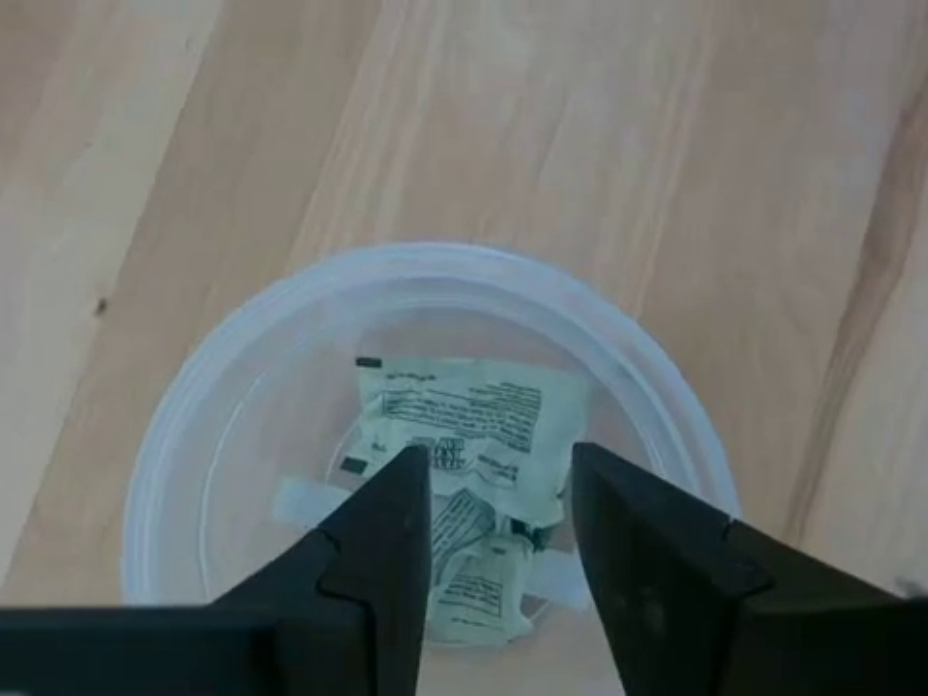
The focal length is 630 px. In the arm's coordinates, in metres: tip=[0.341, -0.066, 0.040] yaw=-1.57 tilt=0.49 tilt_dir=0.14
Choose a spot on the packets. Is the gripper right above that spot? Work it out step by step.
Packets: pixel (463, 455)
Spot straight below the gripper: (494, 459)
Offset right in the picture ~ -0.007 m
Offset up in the picture ~ 0.001 m
Picture right, in the arm's axes = (cos(yaw), sin(yaw)) = (cos(-1.57), sin(-1.57)) = (0.001, -1.000)
Picture up, in the arm's axes = (-sin(yaw), cos(yaw)) = (1.000, 0.001)
Move = offset right * picture right + offset up * picture up = -0.007 * (0.001, -1.000) + 0.001 * (1.000, 0.001) = (0.001, 0.007) m
Target = tip + move = (0.341, -0.066) + (0.001, 0.007) = (0.342, -0.059) m
Length of the move = sqrt(0.001**2 + 0.007**2) = 0.007 m
Lined up (within 0.02 m)? 0.007 < 0.02, so yes
